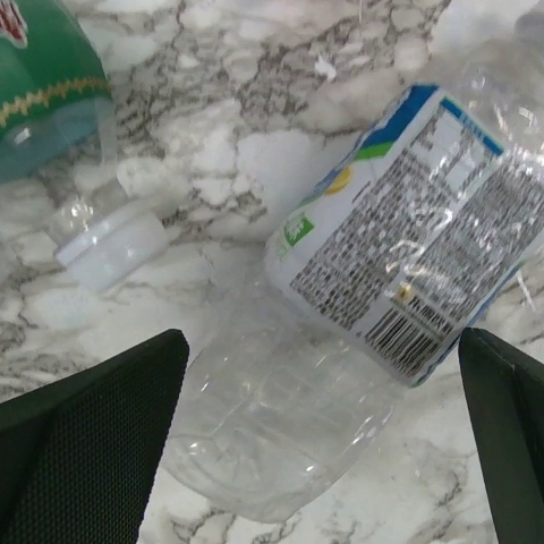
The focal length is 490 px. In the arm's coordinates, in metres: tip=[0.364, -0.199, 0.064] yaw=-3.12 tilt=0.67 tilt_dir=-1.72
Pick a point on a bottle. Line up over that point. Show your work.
Bottle: at (396, 252)
Where the gripper would land: (308, 296)
Gap right in the image ≈ 0.020 m
Gap up in the image ≈ 0.029 m
Image right, in the arm's axes = (cos(yaw), sin(yaw)) = (cos(-3.12), sin(-3.12)) = (-1.000, -0.022)
Image up, in the arm's axes = (-sin(yaw), cos(yaw)) = (0.022, -1.000)
Move = gap right × image right + gap up × image up = 0.020 × (-1.000, -0.022) + 0.029 × (0.022, -1.000) = (-0.019, -0.029) m
Goal = tip + move = (0.364, -0.199) + (-0.019, -0.029) = (0.345, -0.228) m
Length of the move = √((-0.019)² + (-0.029)²) = 0.035 m
Lined up before the move (within 0.02 m)? 0.035 ≥ 0.02, so no
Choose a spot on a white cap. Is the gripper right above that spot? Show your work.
White cap: at (126, 238)
Where the gripper would land: (308, 296)
Gap right in the image ≈ -0.055 m
Gap up in the image ≈ 0.031 m
Image right, in the arm's axes = (cos(yaw), sin(yaw)) = (cos(-3.12), sin(-3.12)) = (-1.000, -0.022)
Image up, in the arm's axes = (-sin(yaw), cos(yaw)) = (0.022, -1.000)
Move = gap right × image right + gap up × image up = -0.055 × (-1.000, -0.022) + 0.031 × (0.022, -1.000) = (0.056, -0.030) m
Goal = tip + move = (0.364, -0.199) + (0.056, -0.030) = (0.420, -0.229) m
Length of the move = √(0.056² + (-0.030)²) = 0.064 m
Lined up (within 0.02 m)? 0.064 ≥ 0.02, so no
